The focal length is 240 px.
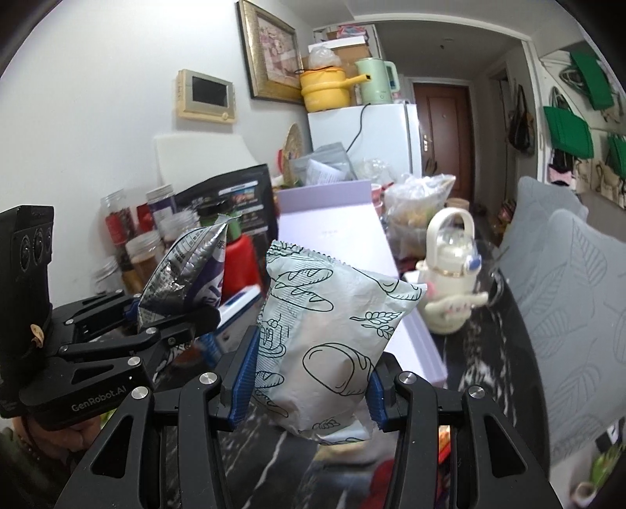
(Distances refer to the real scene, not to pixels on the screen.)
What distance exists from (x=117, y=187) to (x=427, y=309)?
618 millimetres

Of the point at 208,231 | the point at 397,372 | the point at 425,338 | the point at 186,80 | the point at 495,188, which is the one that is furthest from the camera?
the point at 495,188

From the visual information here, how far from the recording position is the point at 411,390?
68mm

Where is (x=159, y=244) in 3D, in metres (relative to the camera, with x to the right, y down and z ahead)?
(-0.226, -0.035, 0.315)

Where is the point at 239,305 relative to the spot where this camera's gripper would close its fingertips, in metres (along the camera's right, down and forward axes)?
(-0.114, 0.027, 0.253)

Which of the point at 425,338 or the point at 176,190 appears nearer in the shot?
the point at 425,338

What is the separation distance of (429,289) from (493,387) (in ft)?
0.604

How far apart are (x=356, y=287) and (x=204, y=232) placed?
0.288 ft

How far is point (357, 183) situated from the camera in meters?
0.527

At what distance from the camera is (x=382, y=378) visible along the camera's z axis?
0.077 meters

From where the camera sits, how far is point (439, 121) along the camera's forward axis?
280.5 centimetres

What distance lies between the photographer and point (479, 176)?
2779 millimetres

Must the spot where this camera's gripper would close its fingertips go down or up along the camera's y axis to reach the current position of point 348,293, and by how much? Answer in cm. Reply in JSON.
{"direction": "up", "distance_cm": 2.6}

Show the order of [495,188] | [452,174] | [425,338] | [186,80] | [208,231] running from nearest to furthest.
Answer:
[208,231] < [425,338] < [186,80] < [495,188] < [452,174]

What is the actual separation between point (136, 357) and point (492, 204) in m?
3.706

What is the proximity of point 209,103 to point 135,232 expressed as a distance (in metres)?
0.428

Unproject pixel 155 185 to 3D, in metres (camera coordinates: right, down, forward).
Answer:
(-0.359, -0.193, 0.465)

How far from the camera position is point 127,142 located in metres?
0.368

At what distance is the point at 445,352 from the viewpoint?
0.317 metres

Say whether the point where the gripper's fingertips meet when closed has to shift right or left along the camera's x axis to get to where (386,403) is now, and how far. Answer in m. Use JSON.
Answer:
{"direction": "right", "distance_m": 0.025}

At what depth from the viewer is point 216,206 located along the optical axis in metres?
0.381

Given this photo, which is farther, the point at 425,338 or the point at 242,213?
the point at 242,213

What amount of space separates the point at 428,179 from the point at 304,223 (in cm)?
31.6

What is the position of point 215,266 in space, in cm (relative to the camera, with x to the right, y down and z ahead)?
(-5.4, -0.1, 13.4)

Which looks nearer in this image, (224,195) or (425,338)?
(425,338)

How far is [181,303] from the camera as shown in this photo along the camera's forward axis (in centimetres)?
13.1

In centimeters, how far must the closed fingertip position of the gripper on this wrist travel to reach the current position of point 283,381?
4.4
